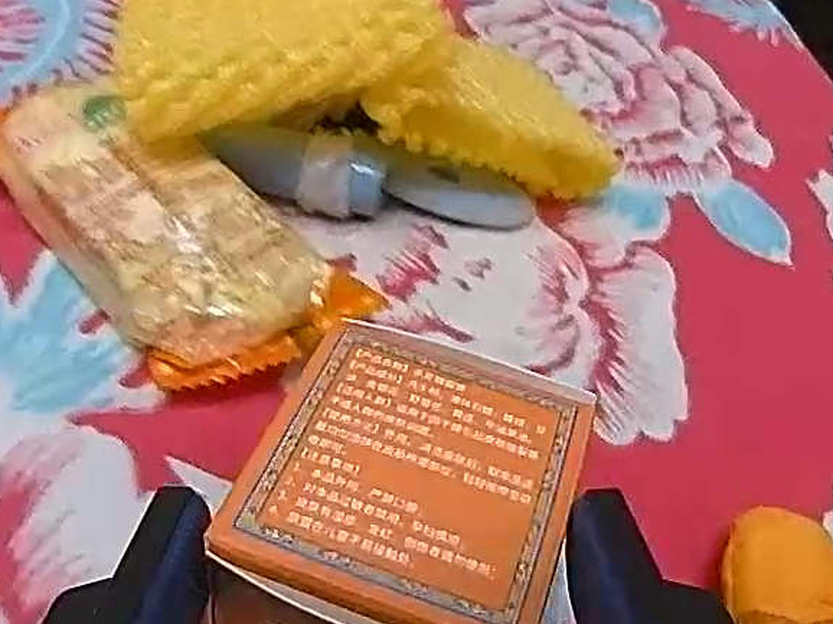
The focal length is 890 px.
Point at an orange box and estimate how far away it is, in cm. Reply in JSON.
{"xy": [388, 526], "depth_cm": 11.4}
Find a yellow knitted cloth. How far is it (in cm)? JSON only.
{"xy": [244, 19], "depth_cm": 20.1}
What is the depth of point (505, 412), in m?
0.13
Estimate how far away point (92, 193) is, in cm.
18.9
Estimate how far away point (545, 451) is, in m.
0.13
